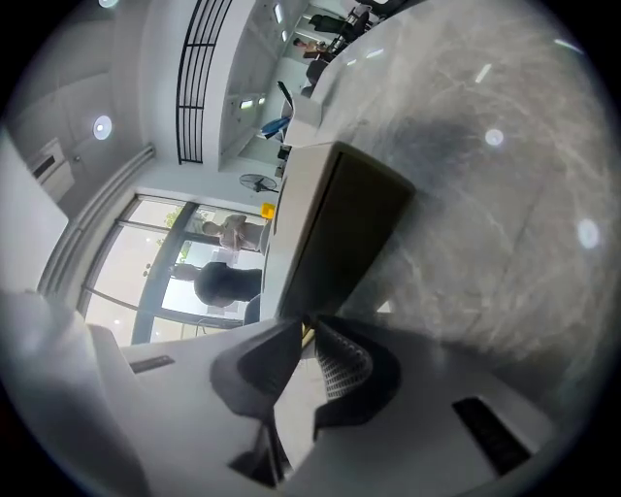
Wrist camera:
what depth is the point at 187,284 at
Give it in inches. Roughly 82.7 in from the viewpoint.
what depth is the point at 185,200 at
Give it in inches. Roughly 111.6 in from the viewpoint.
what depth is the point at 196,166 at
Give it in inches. Roughly 125.7 in from the viewpoint.
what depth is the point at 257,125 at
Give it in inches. Roughly 196.3 in from the viewpoint.
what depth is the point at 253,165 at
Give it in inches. Roughly 161.4 in from the viewpoint.
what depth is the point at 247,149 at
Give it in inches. Roughly 178.6 in from the viewpoint.
